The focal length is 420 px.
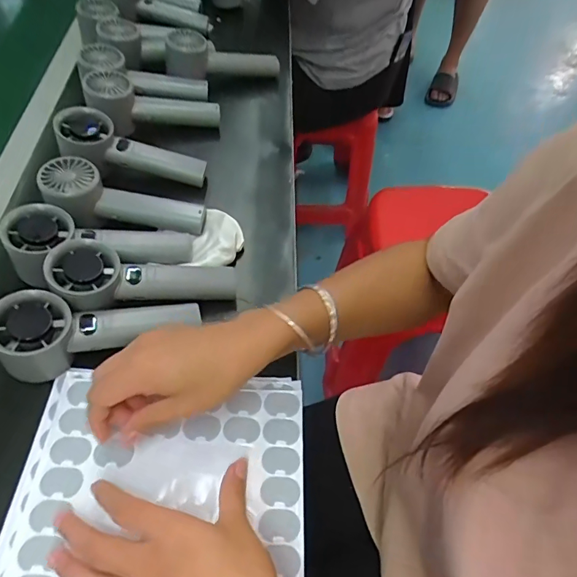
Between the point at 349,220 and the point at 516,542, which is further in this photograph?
the point at 349,220

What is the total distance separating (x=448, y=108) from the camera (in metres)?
1.826

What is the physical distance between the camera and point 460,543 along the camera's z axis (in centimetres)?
25.0

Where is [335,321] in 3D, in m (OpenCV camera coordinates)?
(0.037, 0.026, 0.337)

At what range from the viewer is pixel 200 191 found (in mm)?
500

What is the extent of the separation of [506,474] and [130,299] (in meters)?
0.309

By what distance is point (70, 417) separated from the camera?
1.108 ft

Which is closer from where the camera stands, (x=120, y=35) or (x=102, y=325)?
(x=102, y=325)

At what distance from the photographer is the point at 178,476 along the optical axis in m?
0.325

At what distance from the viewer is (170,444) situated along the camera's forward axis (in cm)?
33.3

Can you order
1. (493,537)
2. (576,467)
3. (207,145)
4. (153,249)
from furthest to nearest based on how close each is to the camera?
1. (207,145)
2. (153,249)
3. (493,537)
4. (576,467)

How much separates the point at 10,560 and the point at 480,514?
0.305 meters

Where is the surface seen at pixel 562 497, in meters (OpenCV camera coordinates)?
(0.133, 0.101, 0.205)

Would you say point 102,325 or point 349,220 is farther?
point 349,220

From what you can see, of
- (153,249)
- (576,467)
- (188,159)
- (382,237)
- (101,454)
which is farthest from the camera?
(382,237)

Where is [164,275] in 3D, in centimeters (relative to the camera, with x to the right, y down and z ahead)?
(-11.4, -1.2, 38.8)

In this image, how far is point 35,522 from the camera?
297 millimetres

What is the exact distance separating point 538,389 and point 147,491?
0.273m

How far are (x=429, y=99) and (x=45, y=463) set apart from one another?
214.3cm

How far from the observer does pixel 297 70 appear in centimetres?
105.0

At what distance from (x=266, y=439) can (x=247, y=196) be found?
29.5cm

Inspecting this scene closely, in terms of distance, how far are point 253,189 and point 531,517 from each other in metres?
0.424

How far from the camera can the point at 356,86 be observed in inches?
38.39
